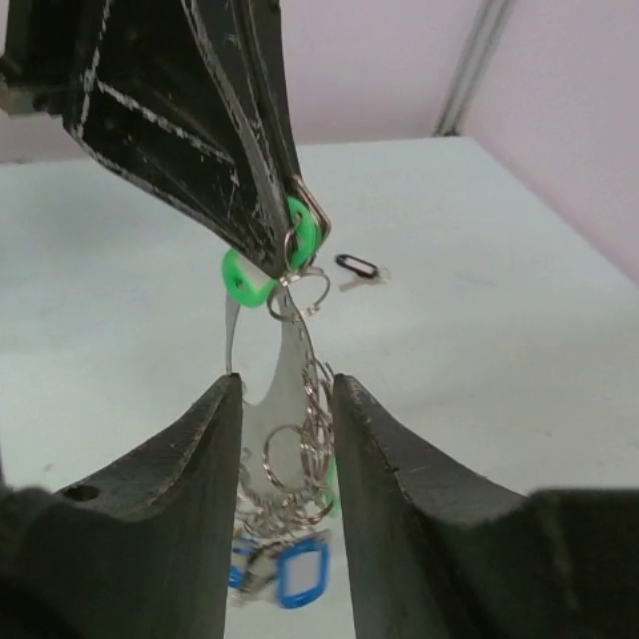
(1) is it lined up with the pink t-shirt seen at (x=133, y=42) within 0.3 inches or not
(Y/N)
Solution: not in this picture
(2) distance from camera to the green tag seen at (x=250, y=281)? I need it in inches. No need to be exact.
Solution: 8
